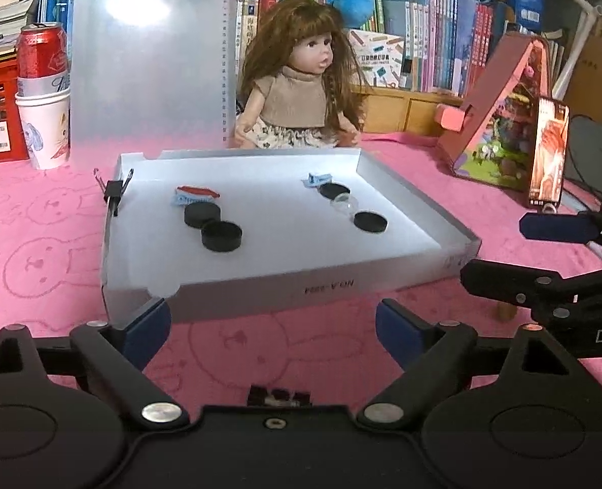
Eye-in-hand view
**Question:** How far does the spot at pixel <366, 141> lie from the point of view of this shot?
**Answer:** Somewhere near 62.9 centimeters.

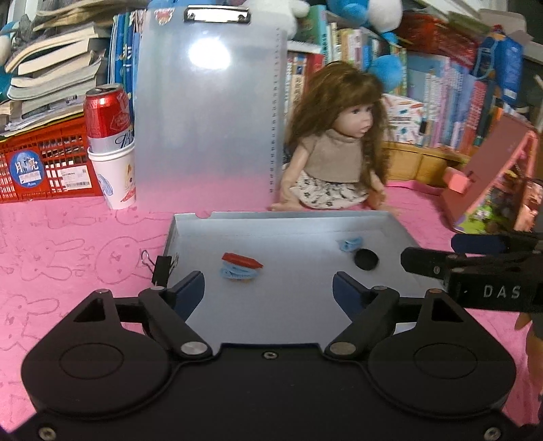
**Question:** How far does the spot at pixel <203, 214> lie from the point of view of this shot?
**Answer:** Somewhere near 30.3 centimeters.

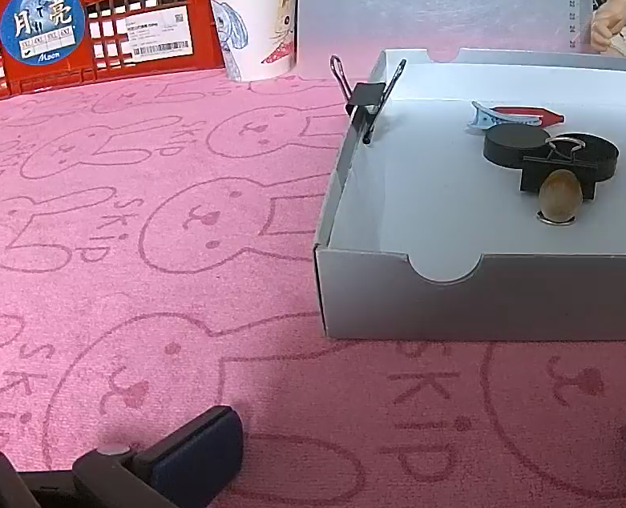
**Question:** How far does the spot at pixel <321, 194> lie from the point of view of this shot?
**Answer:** Somewhere near 27.7 centimeters.

